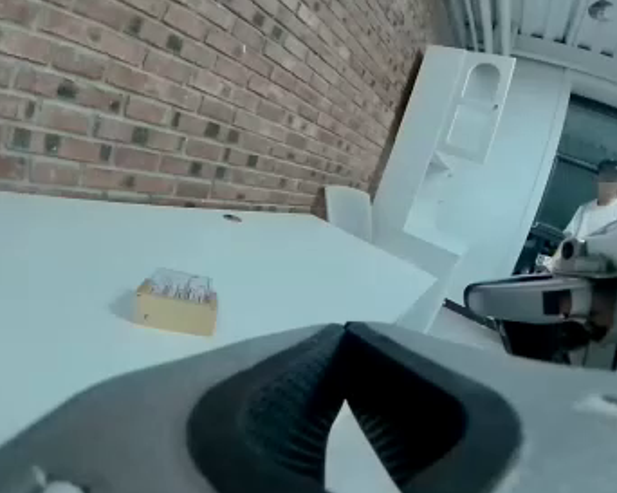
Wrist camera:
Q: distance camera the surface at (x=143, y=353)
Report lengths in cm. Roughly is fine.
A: 29 cm
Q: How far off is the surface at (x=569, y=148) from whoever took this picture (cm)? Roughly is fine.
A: 200 cm
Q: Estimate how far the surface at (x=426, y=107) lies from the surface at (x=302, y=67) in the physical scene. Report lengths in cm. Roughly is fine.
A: 90 cm
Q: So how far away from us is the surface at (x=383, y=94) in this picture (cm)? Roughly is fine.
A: 128 cm
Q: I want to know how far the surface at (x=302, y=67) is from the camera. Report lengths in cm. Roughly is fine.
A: 82 cm
